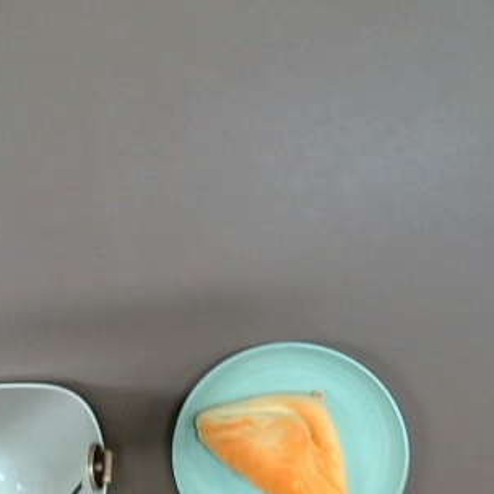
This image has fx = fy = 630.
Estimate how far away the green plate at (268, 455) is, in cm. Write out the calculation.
Actual span ≈ 20.1 cm
Edge pixels: (173, 455), (408, 455)
Span in the image = 408 - 173 = 235 px
Distance = focal length * actual span / span in the image = 630 * 20.1 / 235 = 53.9 cm
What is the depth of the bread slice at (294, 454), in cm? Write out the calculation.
Actual span ≈ 9.4 cm
Edge pixels: (230, 467), (340, 445)
Span in the image = sqrt((340 - 230)^2 + (467 - 445)^2) = 112 px
Distance = focal length * actual span / span in the image = 630 * 9.4 / 112 = 52.9 cm
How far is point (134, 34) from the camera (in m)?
0.50
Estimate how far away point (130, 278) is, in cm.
53.3
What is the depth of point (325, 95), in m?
0.50
